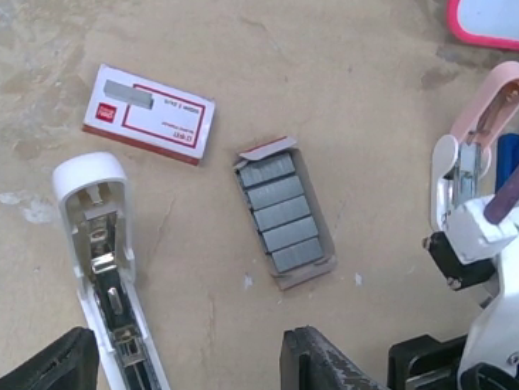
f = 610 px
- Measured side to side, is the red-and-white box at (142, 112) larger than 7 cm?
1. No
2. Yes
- 1
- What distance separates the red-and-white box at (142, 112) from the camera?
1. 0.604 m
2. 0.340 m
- 2
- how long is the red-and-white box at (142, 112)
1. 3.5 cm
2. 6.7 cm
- 2
